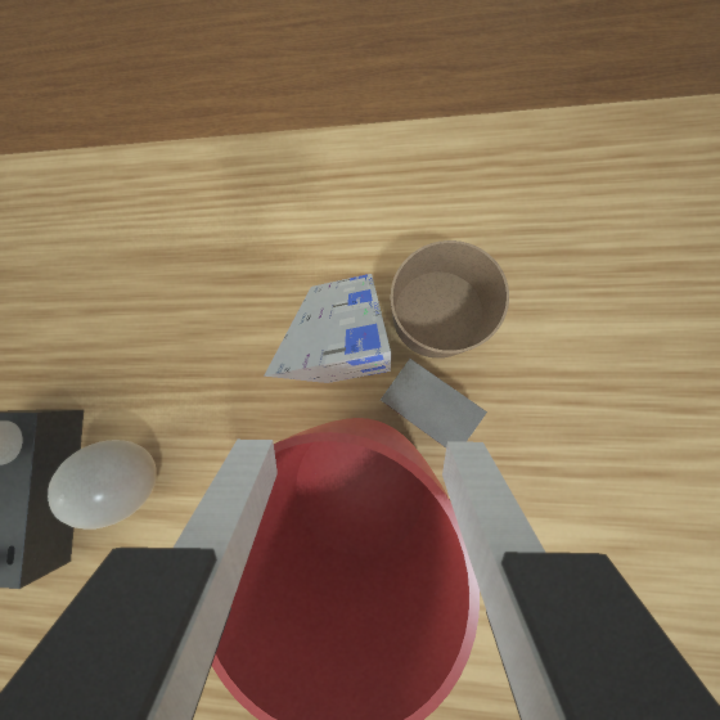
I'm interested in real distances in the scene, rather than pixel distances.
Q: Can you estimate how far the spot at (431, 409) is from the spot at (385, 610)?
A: 110 millimeters
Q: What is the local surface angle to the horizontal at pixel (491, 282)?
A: 88 deg
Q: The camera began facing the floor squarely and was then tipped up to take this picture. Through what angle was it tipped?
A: 8 deg
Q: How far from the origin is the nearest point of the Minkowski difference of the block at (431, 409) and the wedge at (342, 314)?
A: 6 millimeters
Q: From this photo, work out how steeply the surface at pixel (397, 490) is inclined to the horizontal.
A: 0 deg
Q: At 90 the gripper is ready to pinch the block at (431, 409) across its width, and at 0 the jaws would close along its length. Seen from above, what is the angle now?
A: 35 deg
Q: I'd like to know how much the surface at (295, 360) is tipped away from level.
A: 56 deg
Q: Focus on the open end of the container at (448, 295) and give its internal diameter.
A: 67 millimeters
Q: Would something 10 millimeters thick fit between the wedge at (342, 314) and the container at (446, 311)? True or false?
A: false
